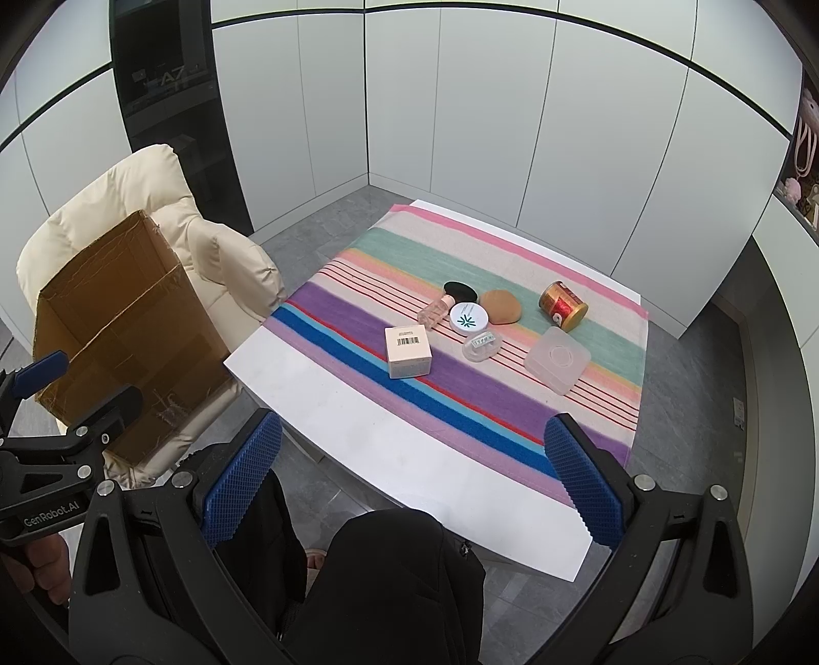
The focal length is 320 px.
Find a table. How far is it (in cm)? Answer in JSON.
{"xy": [358, 424], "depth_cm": 36.3}
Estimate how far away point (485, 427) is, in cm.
36.3
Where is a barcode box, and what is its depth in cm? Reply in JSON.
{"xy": [408, 352], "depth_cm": 37.9}
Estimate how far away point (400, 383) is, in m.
0.40
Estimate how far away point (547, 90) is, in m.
0.82
